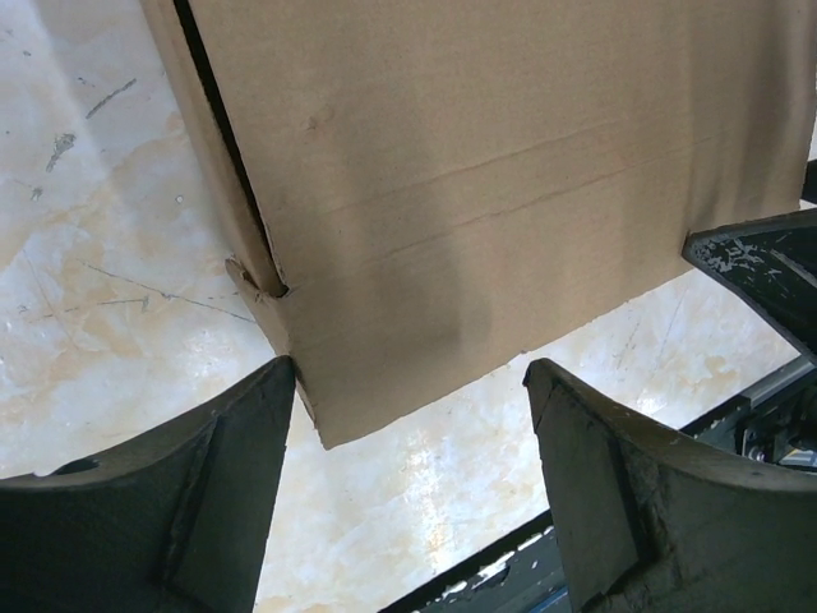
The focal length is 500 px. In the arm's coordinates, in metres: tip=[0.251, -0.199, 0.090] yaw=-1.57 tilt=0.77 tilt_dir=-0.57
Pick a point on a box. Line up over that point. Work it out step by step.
Box: at (452, 179)
Going straight down, the gripper lands at: (400, 358)
Error right in the image ~ 0.017 m
Error up in the image ~ 0.056 m
Image right, in the arm's axes = (cos(yaw), sin(yaw)) = (cos(-1.57), sin(-1.57)) = (0.001, -1.000)
Image up, in the arm's axes = (-sin(yaw), cos(yaw)) = (1.000, 0.001)
Move = error right * image right + error up * image up = 0.017 * (0.001, -1.000) + 0.056 * (1.000, 0.001) = (0.056, -0.017) m
New position = tip + move = (0.251, -0.199) + (0.056, -0.017) = (0.307, -0.216) m
Length of the move = sqrt(0.056**2 + (-0.017)**2) = 0.059 m
Already lined up (within 0.02 m)? 0.059 >= 0.02, so no
